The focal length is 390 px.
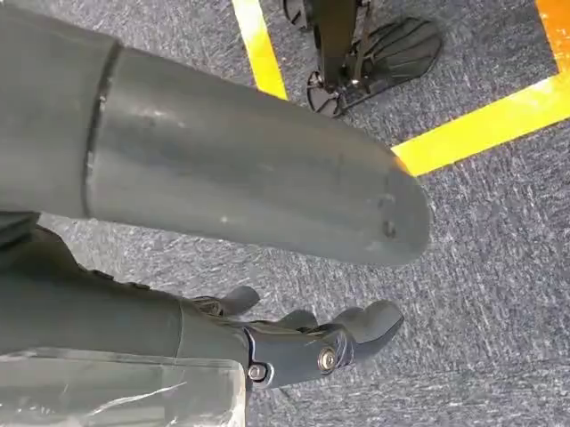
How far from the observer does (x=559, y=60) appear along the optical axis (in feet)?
1.60

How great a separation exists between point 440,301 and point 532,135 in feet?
0.89

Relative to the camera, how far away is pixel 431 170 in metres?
0.59

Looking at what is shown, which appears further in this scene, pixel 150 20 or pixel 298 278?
pixel 150 20

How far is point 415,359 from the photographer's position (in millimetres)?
609

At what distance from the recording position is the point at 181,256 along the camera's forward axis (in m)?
0.91

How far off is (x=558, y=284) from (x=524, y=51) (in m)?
0.32

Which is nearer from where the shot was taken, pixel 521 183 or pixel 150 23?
pixel 521 183

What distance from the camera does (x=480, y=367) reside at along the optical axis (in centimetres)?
55.5

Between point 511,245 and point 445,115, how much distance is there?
213mm

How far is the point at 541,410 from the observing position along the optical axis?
514 millimetres

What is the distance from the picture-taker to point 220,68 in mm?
835

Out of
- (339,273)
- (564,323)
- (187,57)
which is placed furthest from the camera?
(187,57)

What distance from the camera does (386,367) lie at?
2.085 feet

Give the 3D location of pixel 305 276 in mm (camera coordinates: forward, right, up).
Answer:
(722, 38, -118)

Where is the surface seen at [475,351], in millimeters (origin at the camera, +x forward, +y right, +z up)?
(559, 284, -207)

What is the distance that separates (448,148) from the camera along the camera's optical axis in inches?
22.48

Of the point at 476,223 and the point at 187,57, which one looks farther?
the point at 187,57

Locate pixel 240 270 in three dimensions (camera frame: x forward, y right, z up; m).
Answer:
(0.811, -0.091, -0.120)

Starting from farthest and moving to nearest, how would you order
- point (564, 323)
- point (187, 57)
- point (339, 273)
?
point (187, 57)
point (339, 273)
point (564, 323)

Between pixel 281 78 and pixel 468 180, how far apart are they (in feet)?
1.30

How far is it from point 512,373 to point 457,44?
1.589ft

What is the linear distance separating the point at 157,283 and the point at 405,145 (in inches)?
26.82
